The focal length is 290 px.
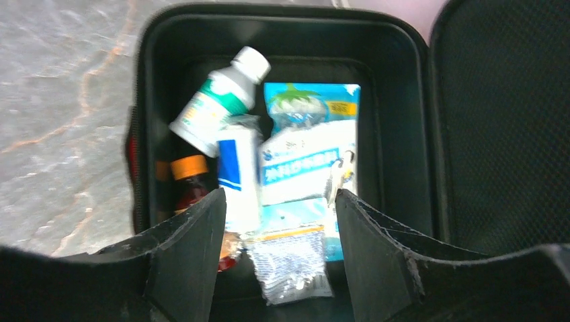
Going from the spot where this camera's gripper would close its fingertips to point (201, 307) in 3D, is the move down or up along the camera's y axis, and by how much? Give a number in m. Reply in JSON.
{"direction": "down", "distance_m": 0.037}

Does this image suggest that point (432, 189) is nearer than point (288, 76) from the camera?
Yes

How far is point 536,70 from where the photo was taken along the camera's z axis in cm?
15.6

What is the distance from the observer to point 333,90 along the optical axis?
11.30 inches

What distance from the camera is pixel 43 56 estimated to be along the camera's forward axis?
0.882ft

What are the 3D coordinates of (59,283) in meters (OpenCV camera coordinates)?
(-0.034, 0.018, 0.044)

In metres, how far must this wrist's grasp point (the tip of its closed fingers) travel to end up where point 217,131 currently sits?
0.12

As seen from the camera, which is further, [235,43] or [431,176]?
[235,43]

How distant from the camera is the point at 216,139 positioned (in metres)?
0.24

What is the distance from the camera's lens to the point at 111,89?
0.910ft

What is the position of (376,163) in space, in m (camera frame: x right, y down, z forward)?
(0.099, 0.001, 0.310)

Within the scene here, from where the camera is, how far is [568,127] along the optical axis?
0.14m

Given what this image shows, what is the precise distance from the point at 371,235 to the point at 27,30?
350 mm

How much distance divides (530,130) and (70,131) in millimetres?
355

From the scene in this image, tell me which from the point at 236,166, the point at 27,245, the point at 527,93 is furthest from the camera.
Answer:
the point at 27,245

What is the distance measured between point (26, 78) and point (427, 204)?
37.4 cm

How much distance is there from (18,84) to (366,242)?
33.3 centimetres

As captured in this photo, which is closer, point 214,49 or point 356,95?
point 214,49

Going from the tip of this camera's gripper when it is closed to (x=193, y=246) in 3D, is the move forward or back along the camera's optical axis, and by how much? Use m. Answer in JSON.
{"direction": "back", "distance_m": 0.054}

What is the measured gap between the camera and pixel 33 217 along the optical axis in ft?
0.86

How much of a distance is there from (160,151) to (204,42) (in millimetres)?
107

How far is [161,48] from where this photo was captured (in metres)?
0.22

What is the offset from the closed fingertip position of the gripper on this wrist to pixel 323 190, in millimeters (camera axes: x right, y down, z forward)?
(38, 9, 112)

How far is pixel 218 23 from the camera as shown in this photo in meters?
0.22

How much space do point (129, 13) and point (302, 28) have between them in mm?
177

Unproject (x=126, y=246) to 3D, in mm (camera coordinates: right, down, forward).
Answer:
(-42, 23, 78)

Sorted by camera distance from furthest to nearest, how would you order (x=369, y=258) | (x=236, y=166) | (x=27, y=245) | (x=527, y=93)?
(x=27, y=245) → (x=236, y=166) → (x=527, y=93) → (x=369, y=258)
